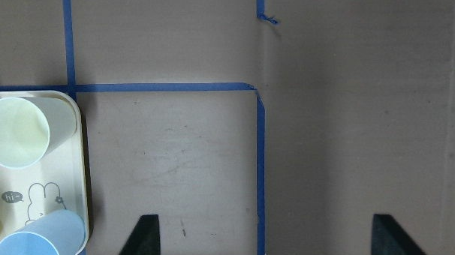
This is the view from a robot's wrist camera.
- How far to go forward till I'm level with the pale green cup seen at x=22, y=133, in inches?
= 10.3
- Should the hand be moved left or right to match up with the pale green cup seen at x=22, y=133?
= left
